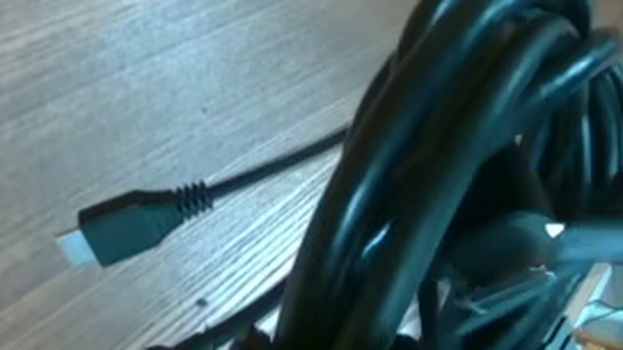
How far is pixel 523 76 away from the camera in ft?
0.330

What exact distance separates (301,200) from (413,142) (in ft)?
1.033

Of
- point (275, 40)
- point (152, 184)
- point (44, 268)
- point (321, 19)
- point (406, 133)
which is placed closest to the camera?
point (406, 133)

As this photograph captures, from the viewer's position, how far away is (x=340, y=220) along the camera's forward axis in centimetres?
9.2

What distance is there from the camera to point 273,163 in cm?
39.5

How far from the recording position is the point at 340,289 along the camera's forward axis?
0.090 metres

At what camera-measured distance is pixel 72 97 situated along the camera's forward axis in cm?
30.8

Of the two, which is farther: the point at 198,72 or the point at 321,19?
the point at 321,19

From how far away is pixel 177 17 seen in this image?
0.345 metres

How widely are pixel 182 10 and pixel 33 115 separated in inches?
3.51

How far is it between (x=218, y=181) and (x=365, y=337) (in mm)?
285

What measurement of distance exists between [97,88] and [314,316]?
25.2 cm

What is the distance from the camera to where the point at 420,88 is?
0.097 meters

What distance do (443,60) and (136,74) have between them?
0.834ft

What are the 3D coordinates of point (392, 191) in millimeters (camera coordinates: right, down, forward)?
(10, 2, 95)

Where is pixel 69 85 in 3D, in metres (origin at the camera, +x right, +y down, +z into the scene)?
(-0.100, -0.037, 0.307)

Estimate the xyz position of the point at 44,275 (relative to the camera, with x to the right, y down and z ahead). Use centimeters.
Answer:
(-10.7, 4.0, 30.4)

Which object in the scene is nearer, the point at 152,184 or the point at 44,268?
the point at 44,268

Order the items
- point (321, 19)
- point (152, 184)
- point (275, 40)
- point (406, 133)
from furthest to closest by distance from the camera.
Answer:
point (321, 19)
point (275, 40)
point (152, 184)
point (406, 133)

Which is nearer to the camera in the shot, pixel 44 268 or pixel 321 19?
pixel 44 268

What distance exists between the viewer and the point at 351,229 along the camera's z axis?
0.301ft

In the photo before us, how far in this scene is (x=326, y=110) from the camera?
423 mm

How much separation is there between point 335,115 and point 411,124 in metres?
0.335
